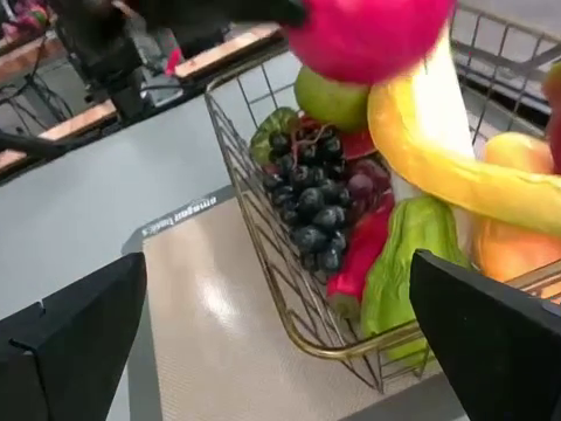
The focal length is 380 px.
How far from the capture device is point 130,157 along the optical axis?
545 mm

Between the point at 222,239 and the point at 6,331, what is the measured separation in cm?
32.1

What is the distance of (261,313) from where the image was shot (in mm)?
309

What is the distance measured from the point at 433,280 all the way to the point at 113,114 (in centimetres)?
63.8

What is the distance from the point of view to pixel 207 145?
50.8 centimetres

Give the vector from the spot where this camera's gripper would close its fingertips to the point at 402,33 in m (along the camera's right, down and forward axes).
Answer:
(0.050, -0.093, 0.055)

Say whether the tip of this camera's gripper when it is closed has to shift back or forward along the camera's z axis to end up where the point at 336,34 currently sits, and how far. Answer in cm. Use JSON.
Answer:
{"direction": "forward", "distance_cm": 5.8}

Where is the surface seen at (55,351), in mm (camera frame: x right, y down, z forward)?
(-38, 24, 61)

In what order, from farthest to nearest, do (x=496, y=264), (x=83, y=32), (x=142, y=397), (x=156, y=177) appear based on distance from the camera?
(x=156, y=177), (x=142, y=397), (x=496, y=264), (x=83, y=32)

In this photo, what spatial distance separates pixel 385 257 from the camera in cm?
23.7

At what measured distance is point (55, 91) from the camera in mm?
1573

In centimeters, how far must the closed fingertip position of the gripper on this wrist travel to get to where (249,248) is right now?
25.4

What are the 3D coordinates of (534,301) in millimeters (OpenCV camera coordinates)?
(49, 18, 77)

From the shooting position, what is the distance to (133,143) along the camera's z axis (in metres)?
0.57

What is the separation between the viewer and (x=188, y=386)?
0.28 meters

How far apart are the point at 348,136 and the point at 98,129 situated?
45.9 cm

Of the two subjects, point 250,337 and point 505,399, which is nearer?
point 505,399

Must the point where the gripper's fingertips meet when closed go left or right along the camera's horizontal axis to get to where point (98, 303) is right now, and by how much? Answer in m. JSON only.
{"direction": "left", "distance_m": 0.039}

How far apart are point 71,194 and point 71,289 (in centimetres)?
51.4

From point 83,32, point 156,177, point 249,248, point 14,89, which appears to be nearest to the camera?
point 83,32

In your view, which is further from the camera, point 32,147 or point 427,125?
point 32,147

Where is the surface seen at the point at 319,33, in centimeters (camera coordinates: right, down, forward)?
(1.7, -7.9, 17.0)

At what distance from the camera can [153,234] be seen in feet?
1.36

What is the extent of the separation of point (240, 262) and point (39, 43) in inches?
58.95

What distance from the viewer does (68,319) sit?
0.07 meters

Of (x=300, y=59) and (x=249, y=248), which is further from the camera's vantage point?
(x=249, y=248)

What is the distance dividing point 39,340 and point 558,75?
0.26 meters
